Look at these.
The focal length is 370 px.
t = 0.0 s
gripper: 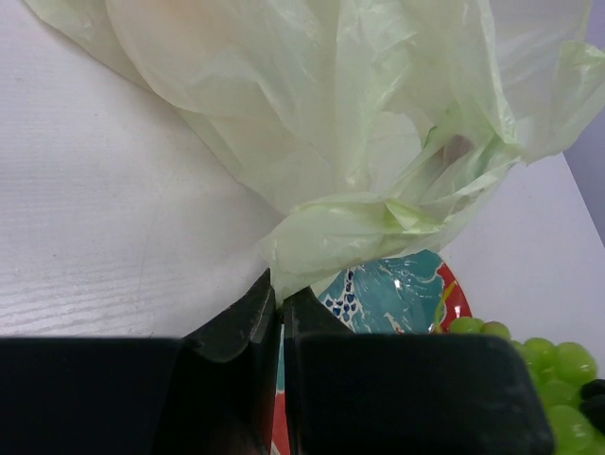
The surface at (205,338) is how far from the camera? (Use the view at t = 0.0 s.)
3.0 inches.

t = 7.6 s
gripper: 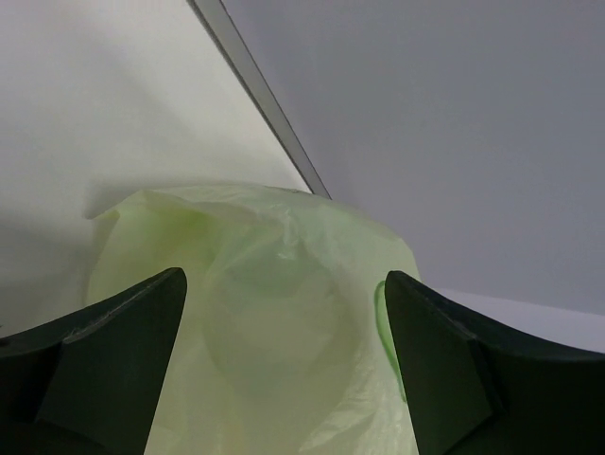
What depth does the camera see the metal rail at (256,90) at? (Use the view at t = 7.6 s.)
11.0 inches.

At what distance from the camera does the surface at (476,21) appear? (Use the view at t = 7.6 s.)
8.4 inches.

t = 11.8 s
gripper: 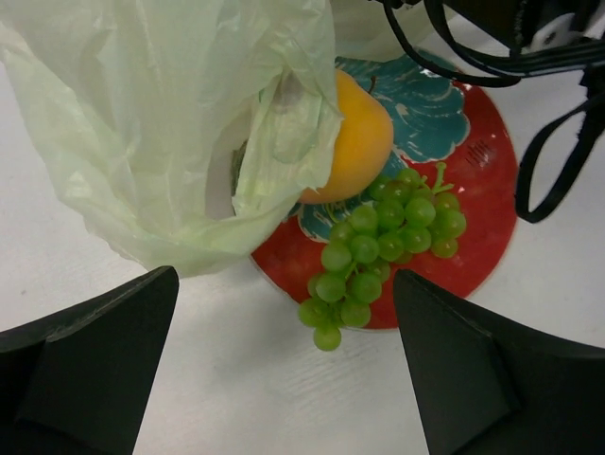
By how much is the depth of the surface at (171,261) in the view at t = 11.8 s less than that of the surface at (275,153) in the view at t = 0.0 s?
2.8 inches.

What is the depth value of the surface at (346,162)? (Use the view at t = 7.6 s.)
16.2 inches.

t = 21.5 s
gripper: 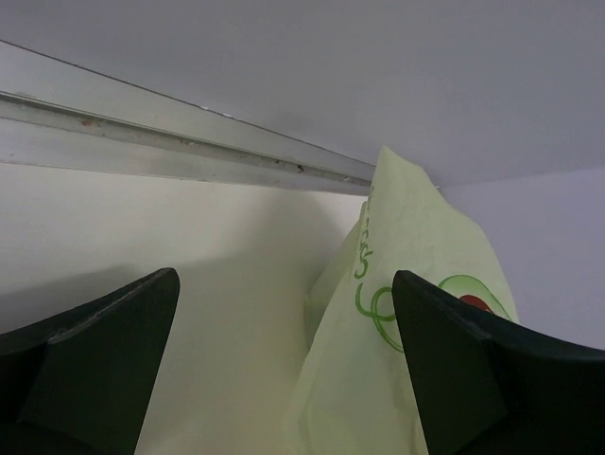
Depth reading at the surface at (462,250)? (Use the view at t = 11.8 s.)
10.5 inches.

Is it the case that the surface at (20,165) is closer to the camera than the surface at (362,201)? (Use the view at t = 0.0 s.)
No.

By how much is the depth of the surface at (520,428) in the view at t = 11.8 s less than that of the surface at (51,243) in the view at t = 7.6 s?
2.9 inches.

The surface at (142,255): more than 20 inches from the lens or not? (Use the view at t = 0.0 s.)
No.

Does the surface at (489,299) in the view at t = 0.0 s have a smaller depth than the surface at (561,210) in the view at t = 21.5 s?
Yes.

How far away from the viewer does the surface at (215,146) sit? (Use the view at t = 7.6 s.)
9.2 inches.

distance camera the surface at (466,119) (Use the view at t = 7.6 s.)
11.6 inches.

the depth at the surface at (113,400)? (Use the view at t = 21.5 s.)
3.9 inches.

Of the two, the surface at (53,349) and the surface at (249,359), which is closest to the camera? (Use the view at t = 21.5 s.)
The surface at (53,349).

